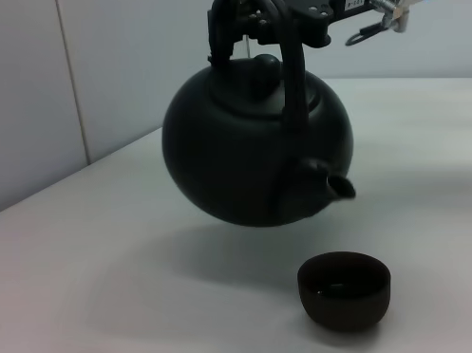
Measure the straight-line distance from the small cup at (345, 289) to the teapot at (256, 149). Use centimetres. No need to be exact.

10 centimetres.

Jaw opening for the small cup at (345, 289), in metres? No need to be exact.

0.05 metres.

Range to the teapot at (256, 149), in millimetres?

329 millimetres.

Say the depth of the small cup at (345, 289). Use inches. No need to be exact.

14 inches.

